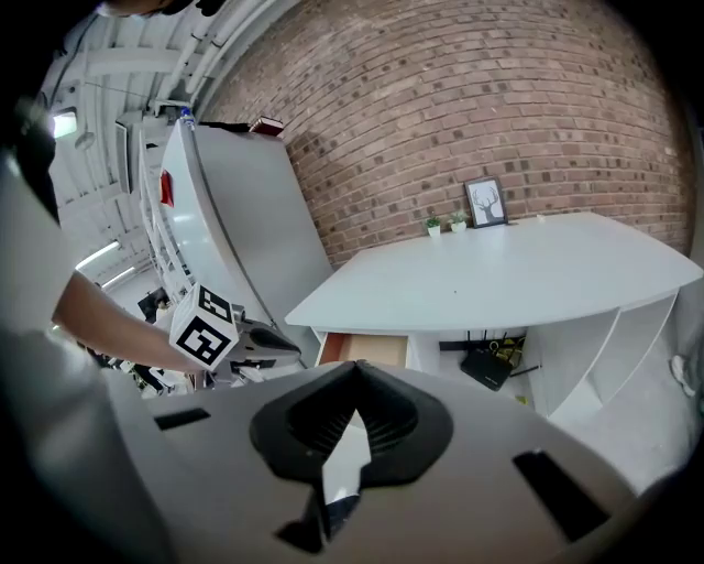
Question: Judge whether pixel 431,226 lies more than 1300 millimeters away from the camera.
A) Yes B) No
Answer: B)

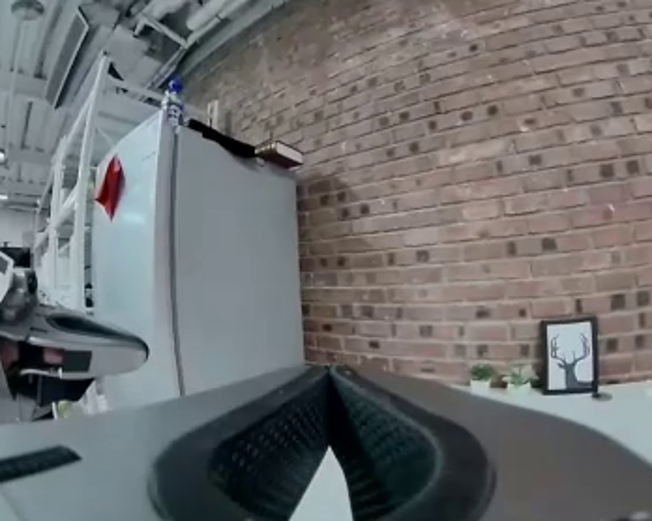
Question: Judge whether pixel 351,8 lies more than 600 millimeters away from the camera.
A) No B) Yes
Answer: B)

